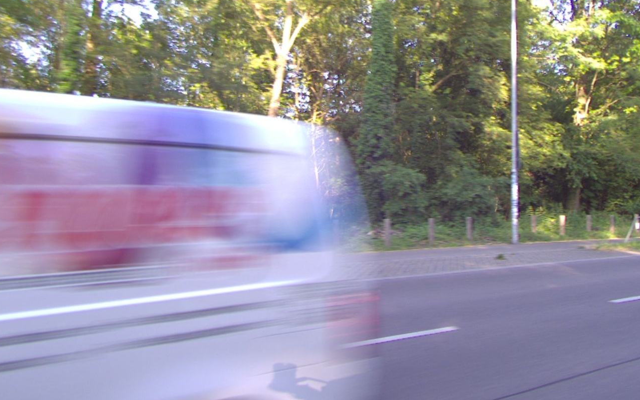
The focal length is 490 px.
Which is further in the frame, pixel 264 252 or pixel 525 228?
pixel 525 228

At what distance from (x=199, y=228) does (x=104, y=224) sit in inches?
12.8

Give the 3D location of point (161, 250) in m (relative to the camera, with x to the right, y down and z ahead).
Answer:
(-0.56, 0.17, 1.76)

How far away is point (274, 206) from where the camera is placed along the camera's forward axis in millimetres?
2024

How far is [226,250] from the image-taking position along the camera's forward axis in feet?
6.20

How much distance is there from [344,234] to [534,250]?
1259 centimetres

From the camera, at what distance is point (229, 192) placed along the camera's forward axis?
6.38 ft

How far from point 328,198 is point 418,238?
52 cm

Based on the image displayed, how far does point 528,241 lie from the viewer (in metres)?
16.7

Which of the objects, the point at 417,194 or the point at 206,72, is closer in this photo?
the point at 417,194

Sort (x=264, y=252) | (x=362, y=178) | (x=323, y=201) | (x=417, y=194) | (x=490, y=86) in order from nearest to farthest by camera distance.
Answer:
(x=264, y=252) → (x=323, y=201) → (x=362, y=178) → (x=417, y=194) → (x=490, y=86)

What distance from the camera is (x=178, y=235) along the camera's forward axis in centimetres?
180

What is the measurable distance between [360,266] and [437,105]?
23292 millimetres

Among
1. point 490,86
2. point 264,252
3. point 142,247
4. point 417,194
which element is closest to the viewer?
point 142,247

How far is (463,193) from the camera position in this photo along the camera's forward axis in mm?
2671

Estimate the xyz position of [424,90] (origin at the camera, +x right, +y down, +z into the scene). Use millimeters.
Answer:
(4816, -4900, 22656)

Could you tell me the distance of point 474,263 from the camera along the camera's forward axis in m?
2.59

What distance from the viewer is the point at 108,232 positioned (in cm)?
169

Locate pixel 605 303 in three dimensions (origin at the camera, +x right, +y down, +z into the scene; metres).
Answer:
(3.98, 1.38, 6.92)

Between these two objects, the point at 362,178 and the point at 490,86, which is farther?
the point at 490,86

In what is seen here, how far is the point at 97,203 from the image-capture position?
171cm

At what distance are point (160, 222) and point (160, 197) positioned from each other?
0.31 feet

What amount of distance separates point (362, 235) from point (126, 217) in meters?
1.00
